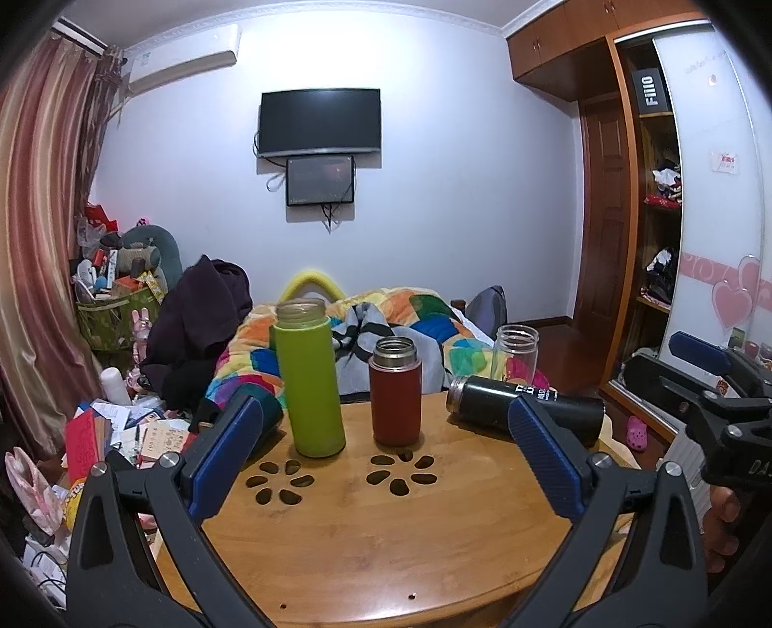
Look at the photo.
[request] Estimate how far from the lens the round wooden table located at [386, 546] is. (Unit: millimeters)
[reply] 197 millimeters.
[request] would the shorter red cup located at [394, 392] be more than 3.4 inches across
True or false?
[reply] False.
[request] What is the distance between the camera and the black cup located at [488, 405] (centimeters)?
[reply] 34.3 centimeters.
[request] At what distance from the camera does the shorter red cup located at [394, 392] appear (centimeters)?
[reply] 31.8 centimeters.
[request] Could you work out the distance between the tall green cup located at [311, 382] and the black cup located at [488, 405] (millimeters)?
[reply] 214 millimeters.
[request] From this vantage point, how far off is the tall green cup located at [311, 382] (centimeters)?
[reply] 29.3 centimeters.
